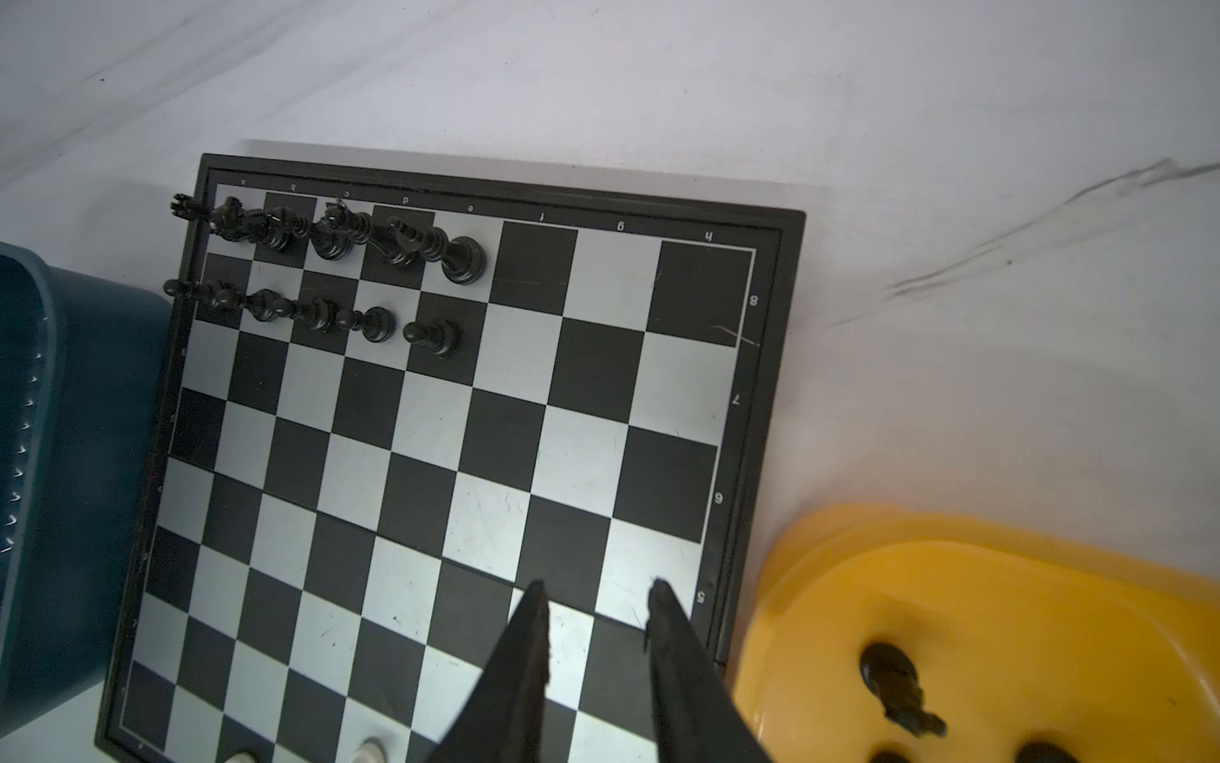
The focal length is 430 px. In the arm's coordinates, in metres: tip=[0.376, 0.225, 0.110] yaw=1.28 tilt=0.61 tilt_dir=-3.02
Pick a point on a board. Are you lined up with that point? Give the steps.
Board: at (375, 483)
Going straight down, the gripper lands at: (641, 515)
Offset right in the picture ≈ -0.125 m
Offset up in the picture ≈ 0.005 m
Picture right, in the arm's axes = (cos(yaw), sin(yaw)) = (cos(1.28), sin(1.28)) = (0.287, 0.958)
Picture up, in the arm's axes = (-sin(yaw), cos(yaw)) = (-0.958, 0.287)
Move = offset right × picture right + offset up × picture up = -0.125 × (0.287, 0.958) + 0.005 × (-0.958, 0.287) = (-0.041, -0.118) m
Target = tip + move = (0.376, 0.225) + (-0.041, -0.118) = (0.335, 0.107) m
Distance to move = √((-0.041)² + (-0.118)²) = 0.125 m
Lined up (within 0.02 m)? 0.125 ≥ 0.02, so no
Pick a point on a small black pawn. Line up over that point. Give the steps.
Small black pawn: at (434, 335)
Going straight down, the gripper lands at: (641, 515)
Offset right in the picture ≈ -0.086 m
Offset up in the picture ≈ 0.068 m
Picture right, in the arm's axes = (cos(yaw), sin(yaw)) = (cos(1.28), sin(1.28)) = (0.287, 0.958)
Picture up, in the arm's axes = (-sin(yaw), cos(yaw)) = (-0.958, 0.287)
Move = offset right × picture right + offset up × picture up = -0.086 × (0.287, 0.958) + 0.068 × (-0.958, 0.287) = (-0.090, -0.063) m
Target = tip + move = (0.376, 0.225) + (-0.090, -0.063) = (0.286, 0.162) m
Distance to move = √((-0.090)² + (-0.063)²) = 0.110 m
Lined up already (within 0.02 m)? 0.110 ≥ 0.02, so no
